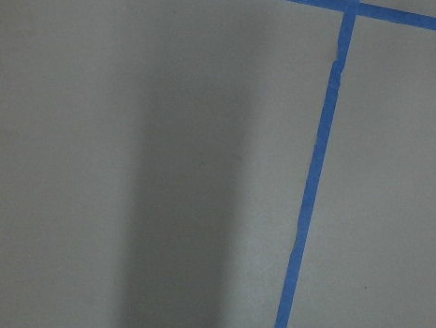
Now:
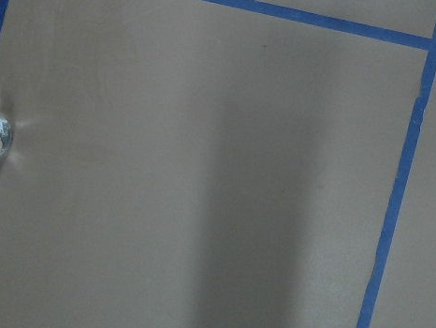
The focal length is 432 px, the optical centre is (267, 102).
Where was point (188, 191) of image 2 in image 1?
[100, 171]
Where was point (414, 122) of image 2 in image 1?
[331, 86]
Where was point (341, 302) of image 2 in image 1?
[264, 273]
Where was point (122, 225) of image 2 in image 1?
[29, 211]
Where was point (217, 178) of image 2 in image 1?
[130, 155]
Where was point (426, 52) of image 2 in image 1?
[341, 13]
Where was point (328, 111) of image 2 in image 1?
[245, 78]
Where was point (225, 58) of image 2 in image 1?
[131, 26]
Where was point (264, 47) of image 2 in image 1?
[173, 13]
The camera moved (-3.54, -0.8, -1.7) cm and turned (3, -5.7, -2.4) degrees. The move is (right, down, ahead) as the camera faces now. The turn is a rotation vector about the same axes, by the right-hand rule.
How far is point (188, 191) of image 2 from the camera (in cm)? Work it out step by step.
In image 1: (100, 171)
Lens distortion: small
Without the rotation = (100, 171) rotated by (-3, 5.7, 2.4) degrees = (143, 186)
Parallax in x = 143 - 188 = -45 px
Pixels from centre = 143 - 267 = -124 px
Depth = (focal length * move right - pixels from centre * move ahead) / parallax = (432 * (-3.54) - (-124) * (-1.7)) / (-45) = (-1529.28 - 210.8) / (-45) = -1740.08 / (-45) = 38.7 cm
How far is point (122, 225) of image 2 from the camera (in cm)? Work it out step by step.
In image 1: (29, 211)
Lens distortion: small
Without the rotation = (29, 211) rotated by (-3, 5.7, 2.4) degrees = (75, 221)
Parallax in x = 75 - 122 = -47 px
Pixels from centre = 75 - 267 = -192 px
Depth = (focal length * move right - pixels from centre * move ahead) / parallax = (432 * (-3.54) - (-192) * (-1.7)) / (-47) = (-1529.28 - 326.4) / (-47) = -1855.68 / (-47) = 39.5 cm
